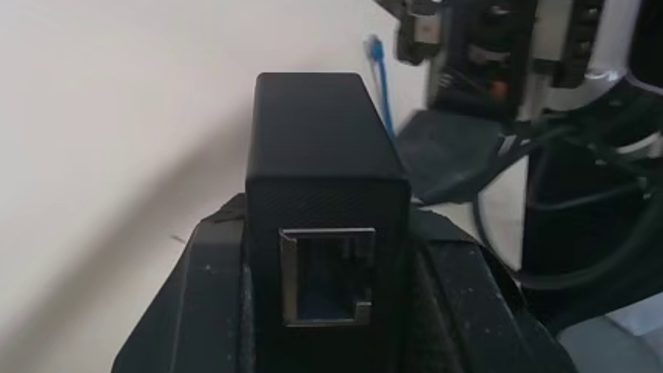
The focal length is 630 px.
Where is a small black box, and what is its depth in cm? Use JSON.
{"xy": [327, 184], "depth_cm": 7.2}
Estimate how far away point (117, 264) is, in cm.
21.7
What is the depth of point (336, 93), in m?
0.109
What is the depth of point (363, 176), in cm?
7.2
